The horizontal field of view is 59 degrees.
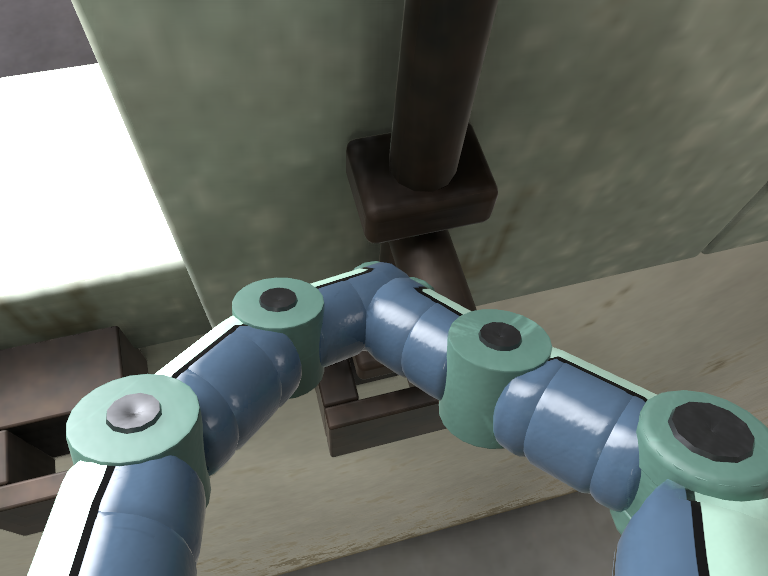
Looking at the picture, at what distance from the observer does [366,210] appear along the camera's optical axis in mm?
114

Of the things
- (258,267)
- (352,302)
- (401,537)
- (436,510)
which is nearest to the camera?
(352,302)

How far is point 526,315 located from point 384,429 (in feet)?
0.388

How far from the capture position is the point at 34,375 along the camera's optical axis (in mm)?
201

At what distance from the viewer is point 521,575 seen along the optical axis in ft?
3.575

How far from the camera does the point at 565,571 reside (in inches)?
43.16

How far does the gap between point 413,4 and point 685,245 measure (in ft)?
0.510

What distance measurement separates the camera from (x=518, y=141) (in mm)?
136

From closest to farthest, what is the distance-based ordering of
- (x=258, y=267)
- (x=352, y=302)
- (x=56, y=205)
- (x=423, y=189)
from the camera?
(x=352, y=302), (x=423, y=189), (x=258, y=267), (x=56, y=205)

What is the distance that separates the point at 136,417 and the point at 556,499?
3.885ft

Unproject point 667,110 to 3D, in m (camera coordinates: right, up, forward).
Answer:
(0.059, 0.037, 0.140)

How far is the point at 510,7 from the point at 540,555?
1.136 metres

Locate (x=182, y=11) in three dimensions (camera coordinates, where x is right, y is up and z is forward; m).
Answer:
(-0.027, 0.036, 0.089)

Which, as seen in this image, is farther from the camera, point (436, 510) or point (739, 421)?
point (436, 510)

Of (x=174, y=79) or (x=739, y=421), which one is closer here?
(x=739, y=421)

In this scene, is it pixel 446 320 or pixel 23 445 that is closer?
pixel 446 320

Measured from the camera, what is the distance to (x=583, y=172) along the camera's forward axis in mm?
153

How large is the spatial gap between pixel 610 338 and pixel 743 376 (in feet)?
0.962

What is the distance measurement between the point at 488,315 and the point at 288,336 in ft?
0.075

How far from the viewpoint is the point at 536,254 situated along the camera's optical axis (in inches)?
7.33

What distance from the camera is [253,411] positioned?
0.069 metres

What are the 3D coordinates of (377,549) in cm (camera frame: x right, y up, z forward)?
(-1.1, -42.4, 109.6)

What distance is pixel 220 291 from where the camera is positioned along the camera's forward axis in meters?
0.158
